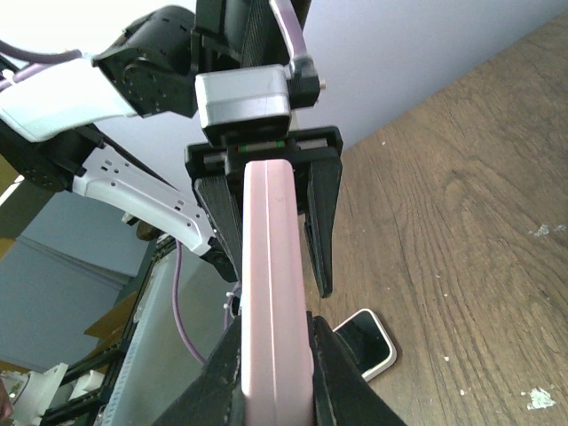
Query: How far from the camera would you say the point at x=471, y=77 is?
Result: 57.0 cm.
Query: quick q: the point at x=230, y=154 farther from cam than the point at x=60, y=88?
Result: No.
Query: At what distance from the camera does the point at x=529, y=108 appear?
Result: 45.4 cm.
